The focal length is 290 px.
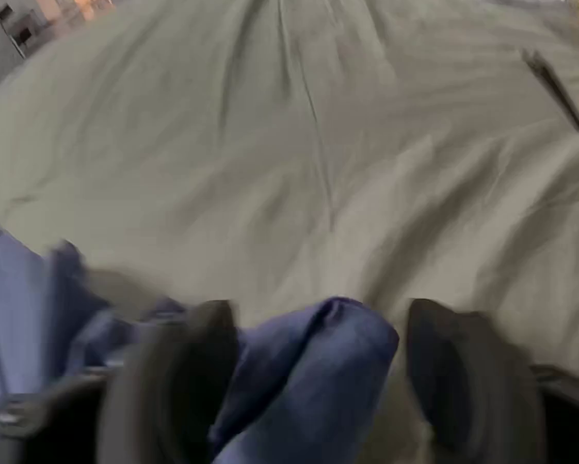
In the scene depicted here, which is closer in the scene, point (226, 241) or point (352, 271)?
point (352, 271)

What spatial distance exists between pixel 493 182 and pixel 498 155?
2.4 cm

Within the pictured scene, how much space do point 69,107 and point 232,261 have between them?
0.370 metres

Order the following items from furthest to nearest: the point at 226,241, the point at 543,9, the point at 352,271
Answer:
the point at 543,9 > the point at 226,241 > the point at 352,271

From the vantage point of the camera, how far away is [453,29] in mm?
213

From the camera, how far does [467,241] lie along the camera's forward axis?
13.8cm

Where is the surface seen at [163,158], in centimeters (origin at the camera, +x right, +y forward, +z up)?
(-10.3, 21.9, 5.5)

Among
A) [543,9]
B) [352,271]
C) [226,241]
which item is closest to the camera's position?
[352,271]

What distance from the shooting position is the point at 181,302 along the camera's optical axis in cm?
16.6

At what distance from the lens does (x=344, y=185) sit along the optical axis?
17.1 cm

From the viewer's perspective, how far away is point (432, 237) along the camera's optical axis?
0.472ft

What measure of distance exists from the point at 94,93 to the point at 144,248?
0.286m

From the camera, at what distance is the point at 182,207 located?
193 millimetres

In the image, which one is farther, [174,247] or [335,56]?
[335,56]

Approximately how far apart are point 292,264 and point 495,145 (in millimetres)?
151

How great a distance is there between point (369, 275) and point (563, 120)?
19.6cm

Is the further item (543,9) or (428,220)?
(543,9)

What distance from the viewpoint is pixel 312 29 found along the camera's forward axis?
0.257m

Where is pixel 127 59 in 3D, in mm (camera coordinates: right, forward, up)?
(-248, 338, 237)

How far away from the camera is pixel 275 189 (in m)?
0.181

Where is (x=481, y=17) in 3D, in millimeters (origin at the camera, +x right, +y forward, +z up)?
(209, 212, 228)

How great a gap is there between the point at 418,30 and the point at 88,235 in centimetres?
35.5

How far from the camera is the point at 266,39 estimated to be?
0.874 ft
